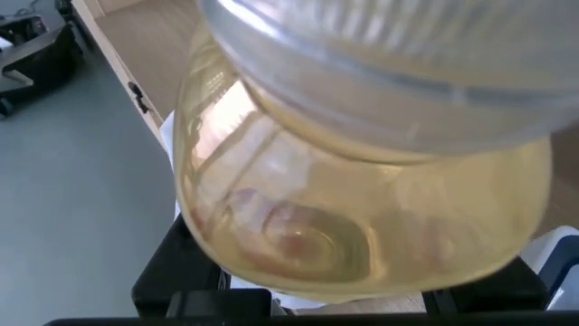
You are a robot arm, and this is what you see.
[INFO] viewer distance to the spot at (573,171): 0.24 meters
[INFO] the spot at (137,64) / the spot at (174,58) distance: 0.06 meters
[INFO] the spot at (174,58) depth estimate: 0.47 meters
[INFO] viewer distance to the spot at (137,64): 0.46 meters
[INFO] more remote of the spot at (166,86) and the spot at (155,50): The spot at (155,50)
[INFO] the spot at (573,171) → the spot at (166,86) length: 0.46 meters
